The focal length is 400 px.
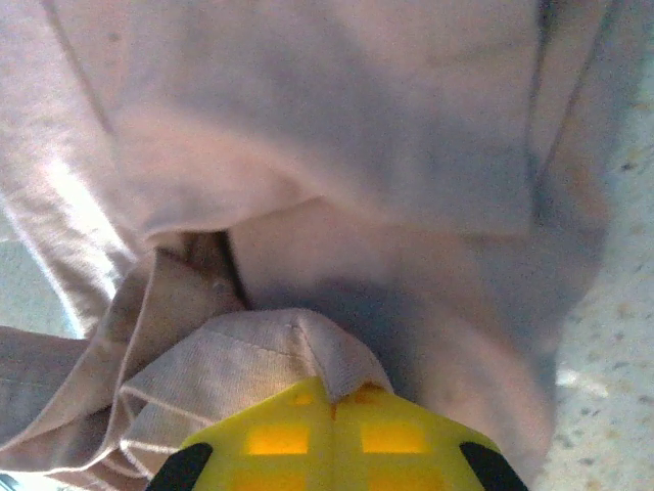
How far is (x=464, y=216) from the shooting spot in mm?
98

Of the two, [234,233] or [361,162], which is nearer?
[361,162]

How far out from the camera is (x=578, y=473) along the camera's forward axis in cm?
11.2

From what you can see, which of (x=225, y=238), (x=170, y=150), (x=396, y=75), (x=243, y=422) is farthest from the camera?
(x=225, y=238)

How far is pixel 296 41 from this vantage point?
3.73 inches

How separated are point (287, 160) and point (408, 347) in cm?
6.5

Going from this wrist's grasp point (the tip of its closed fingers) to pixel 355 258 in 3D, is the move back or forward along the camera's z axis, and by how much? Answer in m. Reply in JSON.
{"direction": "forward", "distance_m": 0.023}

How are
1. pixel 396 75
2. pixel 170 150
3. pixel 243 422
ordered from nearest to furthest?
pixel 243 422 → pixel 396 75 → pixel 170 150

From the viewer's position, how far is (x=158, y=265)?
11.8 centimetres

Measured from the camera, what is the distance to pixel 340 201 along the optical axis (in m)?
0.10

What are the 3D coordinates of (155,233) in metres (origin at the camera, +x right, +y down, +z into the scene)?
(-0.053, -0.005, 0.122)

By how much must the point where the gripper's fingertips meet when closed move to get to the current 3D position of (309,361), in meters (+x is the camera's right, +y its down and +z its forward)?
(-0.006, -0.007, 0.006)

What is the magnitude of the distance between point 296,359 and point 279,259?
0.04m

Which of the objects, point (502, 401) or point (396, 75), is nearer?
point (396, 75)

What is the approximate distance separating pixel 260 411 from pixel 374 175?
5.9 centimetres

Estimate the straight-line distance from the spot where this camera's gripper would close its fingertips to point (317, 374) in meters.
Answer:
0.007

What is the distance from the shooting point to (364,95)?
0.10m

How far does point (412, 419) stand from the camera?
7.0 centimetres

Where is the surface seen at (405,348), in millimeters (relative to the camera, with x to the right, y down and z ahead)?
(23, 30, 121)

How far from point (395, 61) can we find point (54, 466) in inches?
5.72

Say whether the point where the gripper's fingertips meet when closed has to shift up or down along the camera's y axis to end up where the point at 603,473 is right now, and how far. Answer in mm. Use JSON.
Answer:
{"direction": "down", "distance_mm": 27}

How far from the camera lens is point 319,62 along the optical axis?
9.5cm

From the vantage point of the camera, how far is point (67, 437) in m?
0.12

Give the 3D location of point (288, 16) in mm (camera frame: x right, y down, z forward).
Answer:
(-9, -55, 94)

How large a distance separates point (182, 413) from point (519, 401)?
92mm

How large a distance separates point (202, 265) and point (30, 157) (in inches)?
3.63

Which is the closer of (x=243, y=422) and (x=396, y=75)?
(x=243, y=422)
